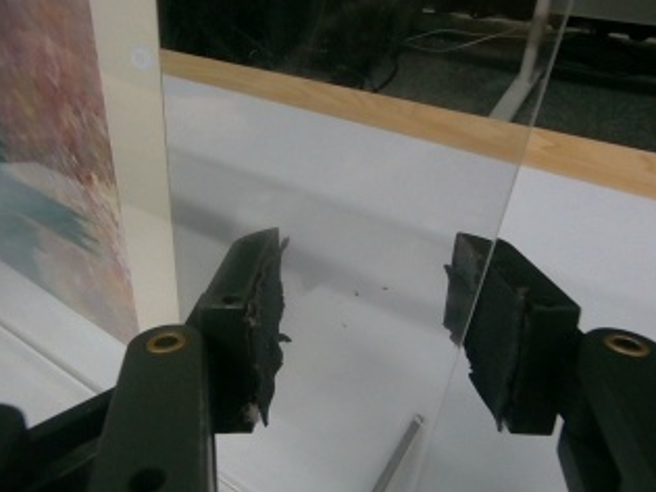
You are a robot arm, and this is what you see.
Q1. how far away is the spot at (461,465) from the spot at (629,161)
Use mm. A rough figure will do.
A1. 290 millimetres.

Q2. What distance separates the spot at (577,86) from the camera, in mm? A rough figure will do.
A2. 1624 millimetres.

Q3. Tell me whether the spot at (236,382) is closer to the camera than the spot at (575,217).
A3. Yes.

Q4. Estimate the camera's range to the spot at (232,378). Use mm. A rough figure will do.
A4. 75 millimetres.

Q5. Let me know the depth of the spot at (629,161). Use mm. A rough figure will do.
A5. 357 millimetres.

